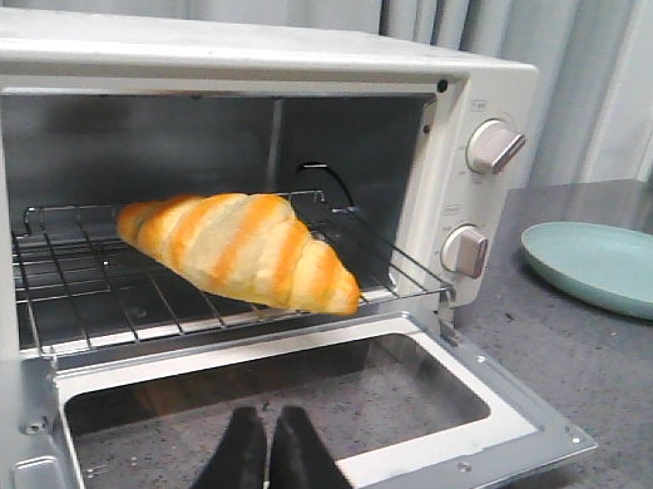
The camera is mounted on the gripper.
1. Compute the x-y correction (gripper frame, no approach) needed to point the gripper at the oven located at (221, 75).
left 2.2 cm / up 5.7 cm
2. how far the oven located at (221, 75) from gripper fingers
23.8 cm
